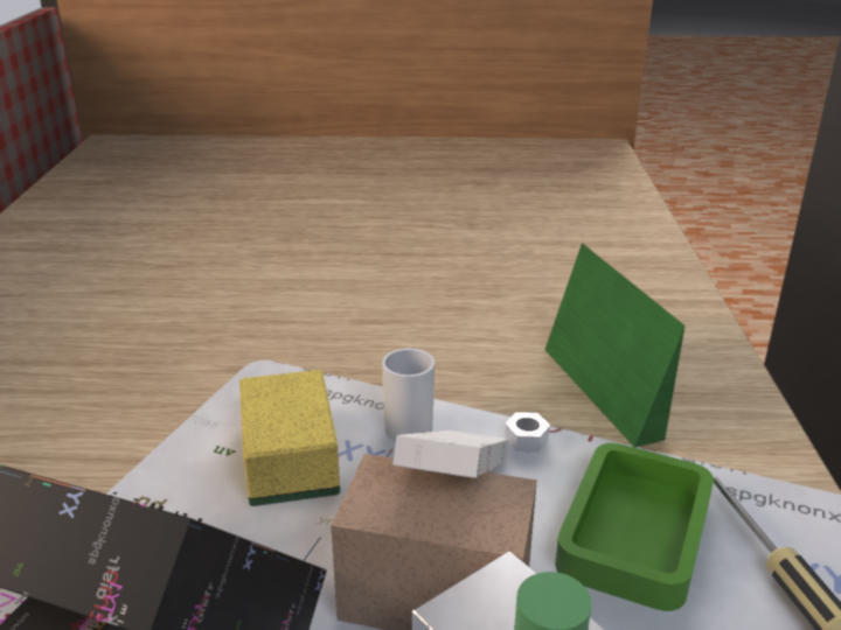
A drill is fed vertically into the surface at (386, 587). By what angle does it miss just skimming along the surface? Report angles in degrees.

0

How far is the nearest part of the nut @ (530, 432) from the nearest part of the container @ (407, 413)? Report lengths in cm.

5.0

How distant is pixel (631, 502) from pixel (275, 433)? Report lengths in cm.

22.4

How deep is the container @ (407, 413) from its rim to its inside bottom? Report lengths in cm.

5.1

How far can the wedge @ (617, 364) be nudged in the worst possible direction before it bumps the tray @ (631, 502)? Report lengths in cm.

2.6

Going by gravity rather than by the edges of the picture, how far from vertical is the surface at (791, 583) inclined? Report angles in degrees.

23

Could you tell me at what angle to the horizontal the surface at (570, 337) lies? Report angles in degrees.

75

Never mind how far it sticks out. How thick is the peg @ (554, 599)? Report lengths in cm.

2.8

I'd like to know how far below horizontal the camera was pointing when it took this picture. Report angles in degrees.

29

